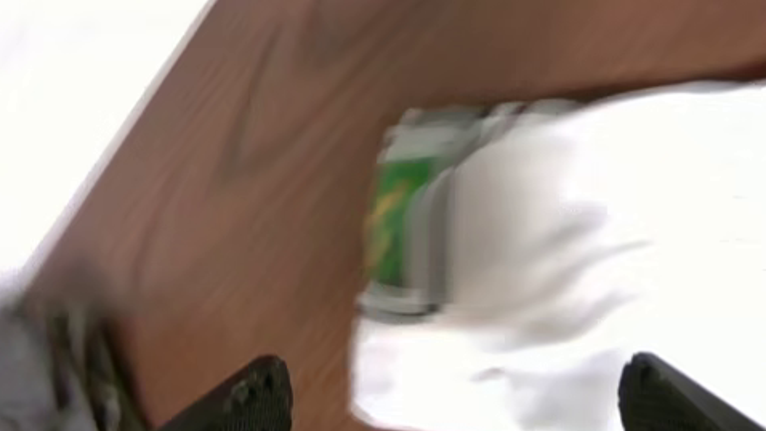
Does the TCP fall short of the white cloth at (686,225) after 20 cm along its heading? Nope
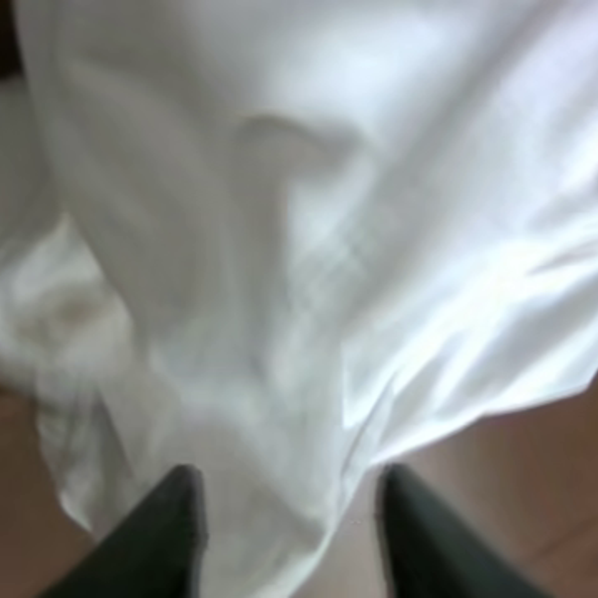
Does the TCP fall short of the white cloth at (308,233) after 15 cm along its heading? Nope
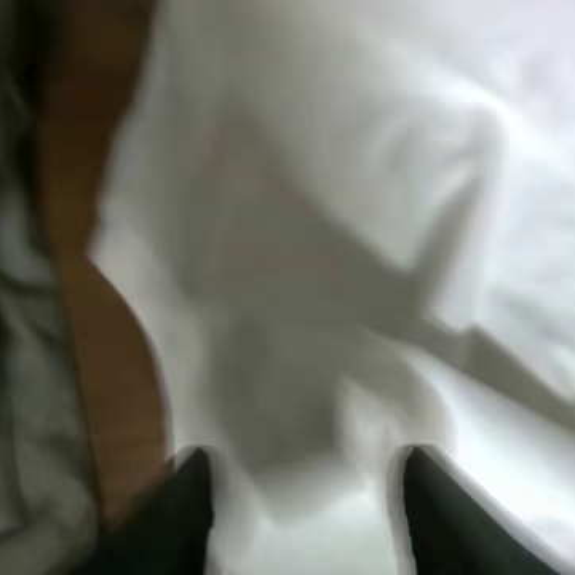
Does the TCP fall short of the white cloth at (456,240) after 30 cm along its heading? Nope
